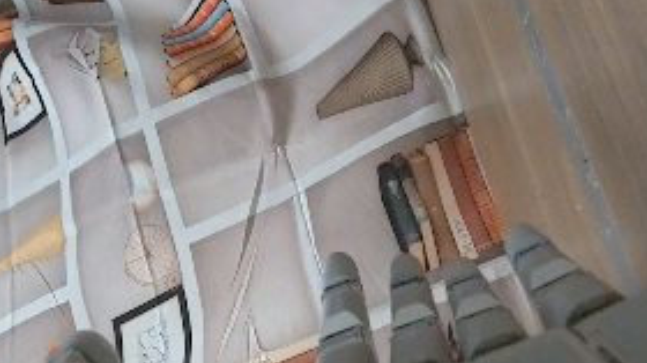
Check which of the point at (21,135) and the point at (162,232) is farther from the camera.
point at (21,135)

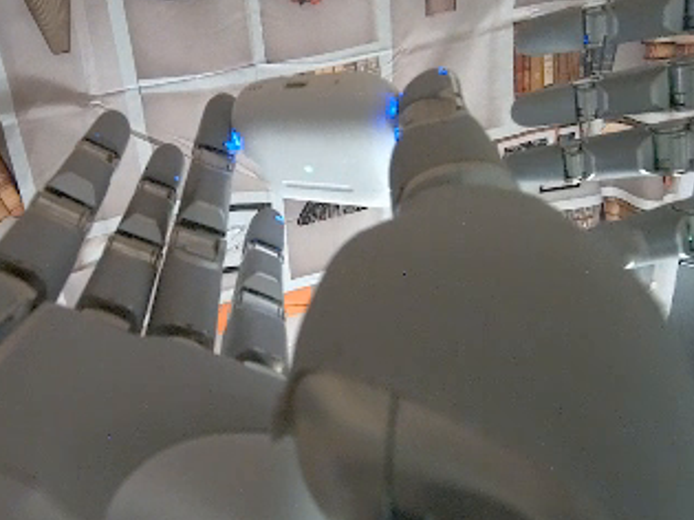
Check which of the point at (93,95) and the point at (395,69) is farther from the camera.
point at (395,69)

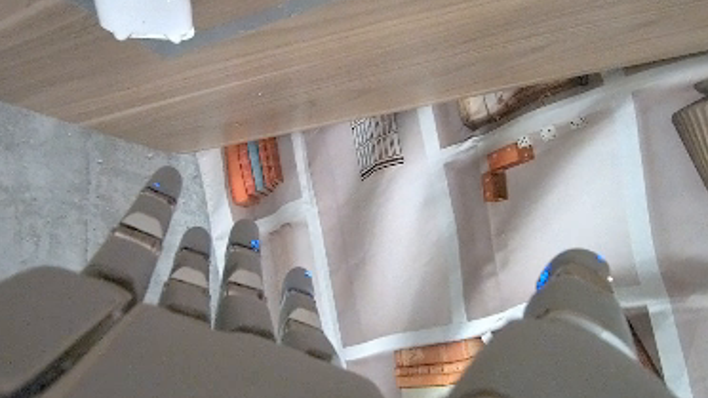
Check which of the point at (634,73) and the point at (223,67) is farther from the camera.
point at (634,73)

